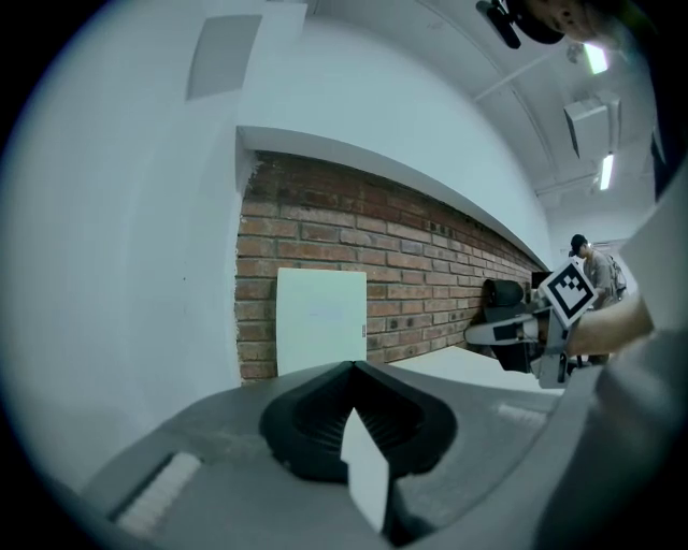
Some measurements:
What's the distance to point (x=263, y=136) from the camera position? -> Approximately 31.0 cm.
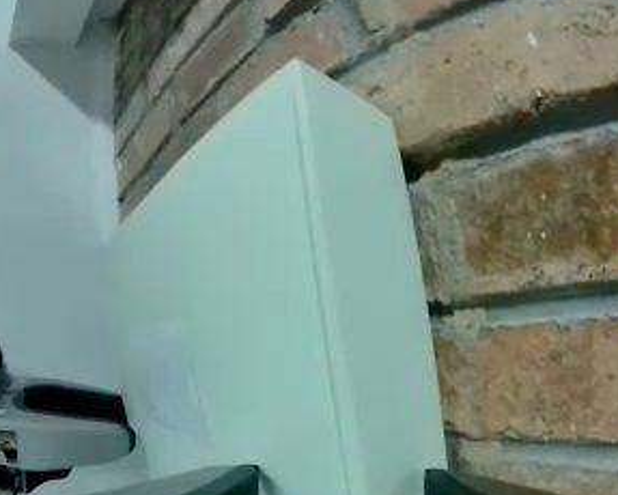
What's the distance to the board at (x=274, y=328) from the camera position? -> Approximately 8.8 cm.
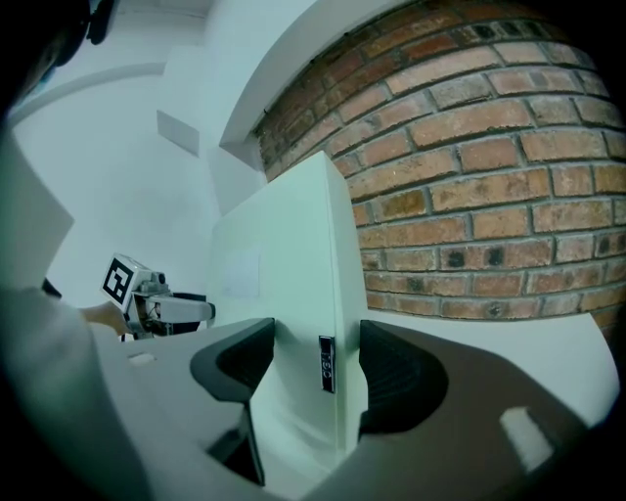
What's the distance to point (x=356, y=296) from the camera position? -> Approximately 9.6 cm.
